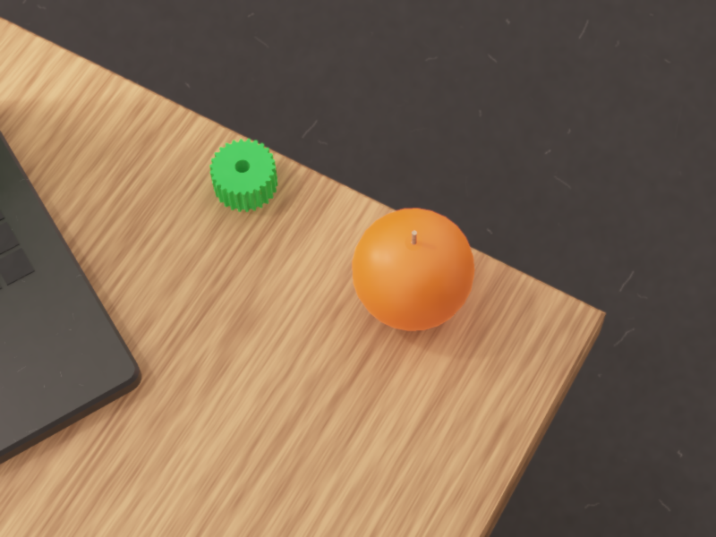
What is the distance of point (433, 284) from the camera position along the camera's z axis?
652 mm

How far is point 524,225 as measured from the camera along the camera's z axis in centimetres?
146.6

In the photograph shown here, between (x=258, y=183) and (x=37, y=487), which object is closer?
(x=37, y=487)

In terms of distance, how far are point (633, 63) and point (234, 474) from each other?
3.409ft

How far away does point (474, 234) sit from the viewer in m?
1.463

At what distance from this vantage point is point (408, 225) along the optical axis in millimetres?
661

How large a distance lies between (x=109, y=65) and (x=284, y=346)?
96.3cm

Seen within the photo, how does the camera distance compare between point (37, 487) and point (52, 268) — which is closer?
point (37, 487)

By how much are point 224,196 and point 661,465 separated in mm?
760

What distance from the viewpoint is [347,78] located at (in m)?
1.562

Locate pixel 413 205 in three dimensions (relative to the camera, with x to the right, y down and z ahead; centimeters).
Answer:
(6.2, -7.0, 148.1)

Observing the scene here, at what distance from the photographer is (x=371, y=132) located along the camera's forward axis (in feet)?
5.010

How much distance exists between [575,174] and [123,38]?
0.562m

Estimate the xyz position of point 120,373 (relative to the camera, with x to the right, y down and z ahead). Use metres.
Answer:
(-0.121, 0.054, 0.676)

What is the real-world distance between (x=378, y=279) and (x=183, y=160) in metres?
0.156

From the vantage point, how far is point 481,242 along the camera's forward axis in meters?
1.458

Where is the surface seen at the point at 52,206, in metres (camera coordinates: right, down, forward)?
(-0.169, -0.034, 0.736)

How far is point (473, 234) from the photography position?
1.463 metres

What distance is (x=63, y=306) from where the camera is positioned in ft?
2.276

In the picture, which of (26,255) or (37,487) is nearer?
(37,487)

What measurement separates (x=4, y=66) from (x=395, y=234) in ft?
0.906
